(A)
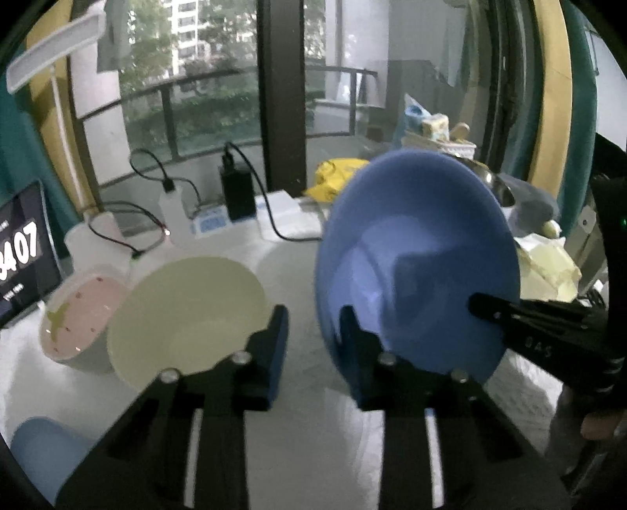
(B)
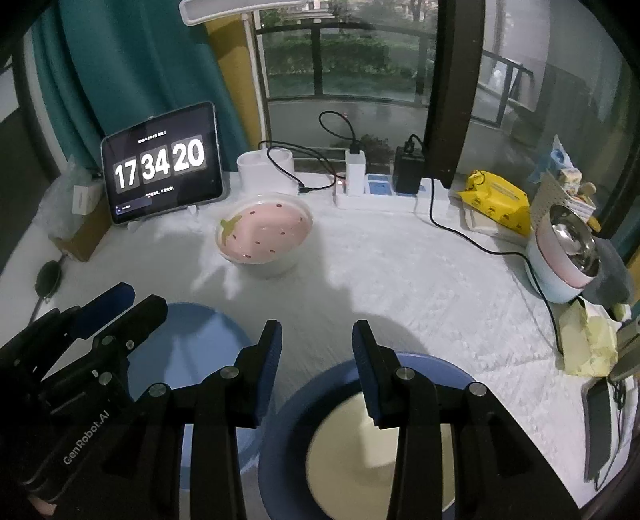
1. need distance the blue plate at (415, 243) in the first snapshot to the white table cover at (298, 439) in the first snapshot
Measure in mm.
approx. 176 millimeters
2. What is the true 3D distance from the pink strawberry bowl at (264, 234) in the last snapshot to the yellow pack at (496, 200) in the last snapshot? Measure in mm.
approx. 357 millimeters
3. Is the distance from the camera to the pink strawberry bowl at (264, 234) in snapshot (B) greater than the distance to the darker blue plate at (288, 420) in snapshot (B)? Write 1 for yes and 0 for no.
1
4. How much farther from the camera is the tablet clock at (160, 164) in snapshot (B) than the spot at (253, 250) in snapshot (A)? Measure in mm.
58 millimeters
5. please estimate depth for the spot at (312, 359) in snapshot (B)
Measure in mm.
approx. 236 millimeters
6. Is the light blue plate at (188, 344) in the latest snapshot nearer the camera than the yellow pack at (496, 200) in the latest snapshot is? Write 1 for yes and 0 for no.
1
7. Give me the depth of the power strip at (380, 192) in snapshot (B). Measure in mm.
approx. 361 millimeters
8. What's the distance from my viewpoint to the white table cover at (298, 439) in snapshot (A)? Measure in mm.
approx. 125 millimeters
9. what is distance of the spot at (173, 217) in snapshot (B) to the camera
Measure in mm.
approx. 380 millimeters
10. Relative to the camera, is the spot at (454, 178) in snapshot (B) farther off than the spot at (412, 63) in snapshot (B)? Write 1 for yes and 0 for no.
1
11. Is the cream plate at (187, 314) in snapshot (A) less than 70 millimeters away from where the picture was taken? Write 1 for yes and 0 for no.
0
